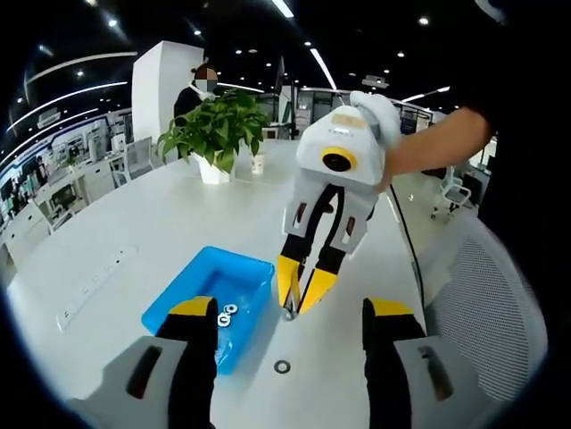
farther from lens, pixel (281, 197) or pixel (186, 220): pixel (281, 197)
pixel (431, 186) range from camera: 326.0 centimeters
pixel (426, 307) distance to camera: 25.2 centimeters
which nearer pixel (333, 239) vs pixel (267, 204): pixel (333, 239)
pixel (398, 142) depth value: 12.7 centimeters
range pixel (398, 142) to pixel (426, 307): 31.1 centimeters
